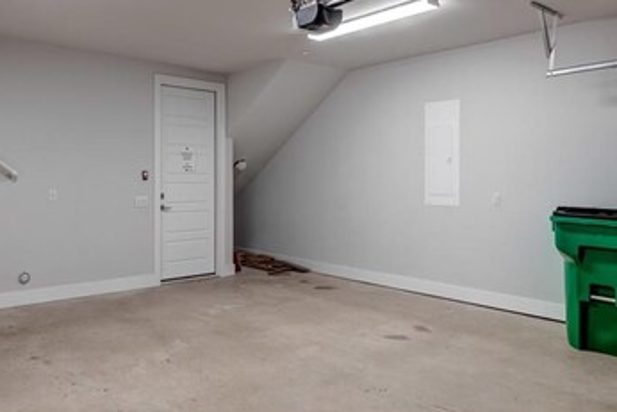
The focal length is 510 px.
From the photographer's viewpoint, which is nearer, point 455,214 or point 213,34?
point 213,34

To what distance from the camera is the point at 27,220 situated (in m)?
4.65

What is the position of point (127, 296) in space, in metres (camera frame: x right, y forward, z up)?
(-1.92, 5.17, -0.96)

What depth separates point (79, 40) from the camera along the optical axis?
4638 mm

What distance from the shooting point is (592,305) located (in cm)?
421

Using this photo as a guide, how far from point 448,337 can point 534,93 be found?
7.90 feet

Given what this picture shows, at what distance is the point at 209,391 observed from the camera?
301 cm

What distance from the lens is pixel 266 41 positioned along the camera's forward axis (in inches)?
197

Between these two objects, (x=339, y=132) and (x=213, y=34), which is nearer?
(x=213, y=34)

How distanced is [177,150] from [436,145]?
2.92 metres

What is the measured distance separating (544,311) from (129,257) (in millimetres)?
4113

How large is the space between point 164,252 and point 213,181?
1.13 meters

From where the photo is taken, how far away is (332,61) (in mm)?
5951

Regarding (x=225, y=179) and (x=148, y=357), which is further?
(x=225, y=179)

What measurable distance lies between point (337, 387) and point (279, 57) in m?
3.70

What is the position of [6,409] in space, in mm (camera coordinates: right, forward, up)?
(-1640, 2575, -1107)

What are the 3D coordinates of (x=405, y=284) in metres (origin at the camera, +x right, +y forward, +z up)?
(1.02, 6.03, -0.86)

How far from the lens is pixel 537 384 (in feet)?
11.5

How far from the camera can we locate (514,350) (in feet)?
13.6

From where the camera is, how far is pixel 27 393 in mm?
2788

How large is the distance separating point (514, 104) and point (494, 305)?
194 cm

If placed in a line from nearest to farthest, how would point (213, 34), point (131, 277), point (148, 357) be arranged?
point (148, 357), point (213, 34), point (131, 277)

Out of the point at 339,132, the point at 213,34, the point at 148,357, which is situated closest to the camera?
the point at 148,357
